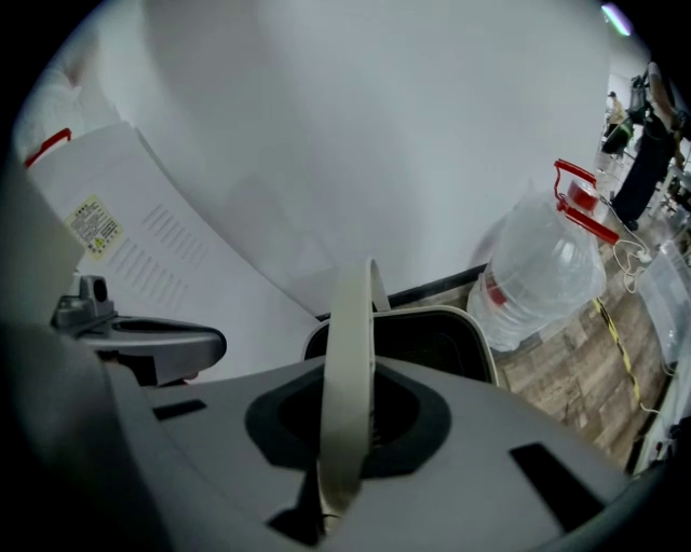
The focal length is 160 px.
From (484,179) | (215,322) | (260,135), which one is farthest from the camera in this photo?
(484,179)

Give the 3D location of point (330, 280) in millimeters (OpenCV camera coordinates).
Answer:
(-51, 16, 457)

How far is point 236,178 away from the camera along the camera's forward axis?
0.212 metres

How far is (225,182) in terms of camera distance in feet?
0.691

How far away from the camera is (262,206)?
0.855ft

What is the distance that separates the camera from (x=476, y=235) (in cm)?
39.4

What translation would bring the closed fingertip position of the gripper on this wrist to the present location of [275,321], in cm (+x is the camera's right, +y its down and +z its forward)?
(-17.6, 6.4, 27.3)

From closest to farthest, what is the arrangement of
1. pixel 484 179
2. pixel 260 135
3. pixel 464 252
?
1. pixel 260 135
2. pixel 484 179
3. pixel 464 252

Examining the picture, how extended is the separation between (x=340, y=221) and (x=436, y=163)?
21.5 cm

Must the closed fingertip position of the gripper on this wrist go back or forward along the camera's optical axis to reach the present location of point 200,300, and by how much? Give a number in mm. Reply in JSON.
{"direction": "forward", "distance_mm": 102}

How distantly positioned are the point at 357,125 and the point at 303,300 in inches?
18.33

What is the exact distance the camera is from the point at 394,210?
313 millimetres

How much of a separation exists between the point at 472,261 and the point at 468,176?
1.089ft

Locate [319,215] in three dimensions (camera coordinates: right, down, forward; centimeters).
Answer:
(-5.7, -11.5, 29.7)

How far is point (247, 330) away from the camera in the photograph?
0.955 ft

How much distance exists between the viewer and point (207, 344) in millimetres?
86

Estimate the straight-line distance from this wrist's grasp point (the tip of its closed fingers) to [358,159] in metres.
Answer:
0.271

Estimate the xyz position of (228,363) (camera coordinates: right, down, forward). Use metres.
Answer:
(-0.211, 0.155, 0.226)

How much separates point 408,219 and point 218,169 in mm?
369

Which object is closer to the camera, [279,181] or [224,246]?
[279,181]

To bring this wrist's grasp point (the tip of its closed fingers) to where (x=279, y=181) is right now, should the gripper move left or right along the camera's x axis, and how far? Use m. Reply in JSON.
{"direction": "left", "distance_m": 0.108}

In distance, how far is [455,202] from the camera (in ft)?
1.011

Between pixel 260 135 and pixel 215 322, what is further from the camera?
pixel 215 322

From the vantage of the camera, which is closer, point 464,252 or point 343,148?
point 343,148

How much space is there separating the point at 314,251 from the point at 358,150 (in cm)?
22.6

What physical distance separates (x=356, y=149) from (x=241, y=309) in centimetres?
35.8

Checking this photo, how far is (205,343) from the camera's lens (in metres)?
0.084
